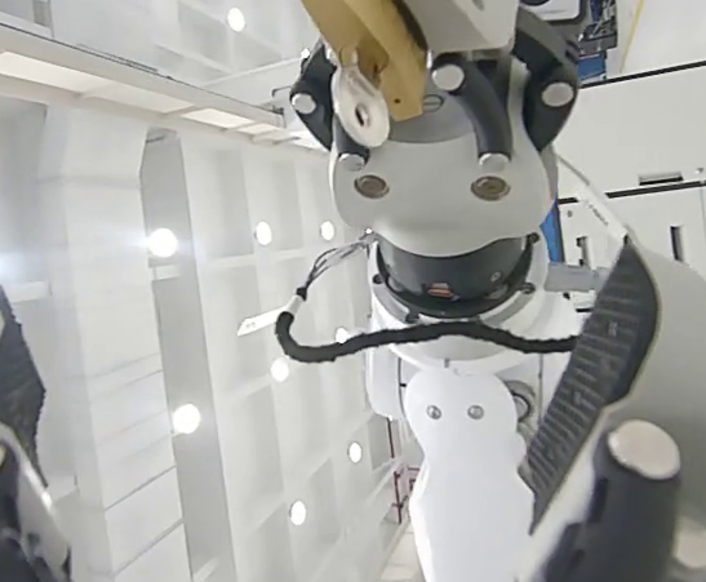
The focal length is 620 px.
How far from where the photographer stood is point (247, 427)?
5258 mm

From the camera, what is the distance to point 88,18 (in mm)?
3632

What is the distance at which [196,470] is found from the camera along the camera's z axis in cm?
475.7

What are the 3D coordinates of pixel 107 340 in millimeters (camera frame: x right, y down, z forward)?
(-1566, 306, 3855)

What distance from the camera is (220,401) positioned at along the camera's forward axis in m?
4.953

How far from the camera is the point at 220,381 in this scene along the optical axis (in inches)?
195.04

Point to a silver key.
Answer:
(362, 109)

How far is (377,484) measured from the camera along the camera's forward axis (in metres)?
6.886

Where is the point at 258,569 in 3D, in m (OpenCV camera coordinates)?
(-0.785, 2.368, 5.328)

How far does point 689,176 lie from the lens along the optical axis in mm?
1897

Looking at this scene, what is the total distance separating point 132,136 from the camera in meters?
4.086
